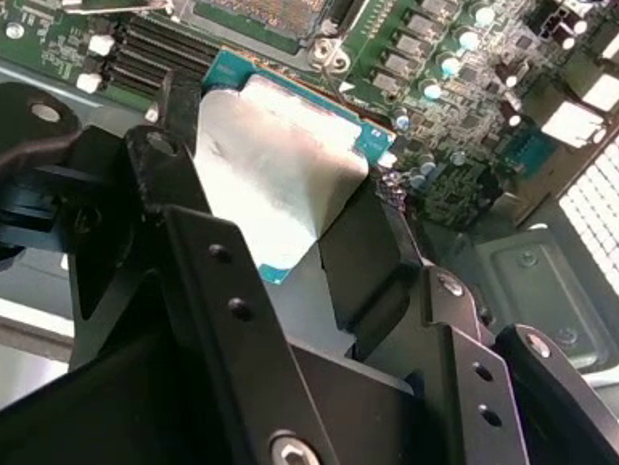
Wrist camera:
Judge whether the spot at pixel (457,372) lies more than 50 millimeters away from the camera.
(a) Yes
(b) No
a
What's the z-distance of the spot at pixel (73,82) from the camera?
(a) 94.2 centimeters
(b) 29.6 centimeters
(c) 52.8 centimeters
b
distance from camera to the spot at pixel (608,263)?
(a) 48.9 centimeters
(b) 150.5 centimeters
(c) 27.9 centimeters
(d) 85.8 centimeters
c
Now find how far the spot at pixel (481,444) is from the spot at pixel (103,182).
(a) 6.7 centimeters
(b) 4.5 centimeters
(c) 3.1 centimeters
a
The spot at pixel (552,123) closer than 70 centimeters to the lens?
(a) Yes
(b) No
a
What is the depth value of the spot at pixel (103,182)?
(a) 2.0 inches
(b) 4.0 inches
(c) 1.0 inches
b
